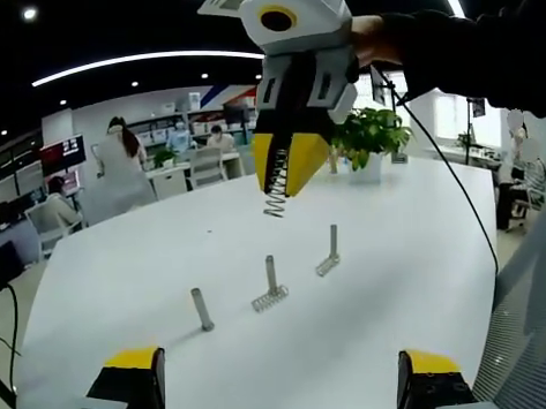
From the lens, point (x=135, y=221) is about 79 cm away.
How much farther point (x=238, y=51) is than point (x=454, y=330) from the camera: 359 cm.
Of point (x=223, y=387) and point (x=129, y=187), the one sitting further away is point (x=129, y=187).
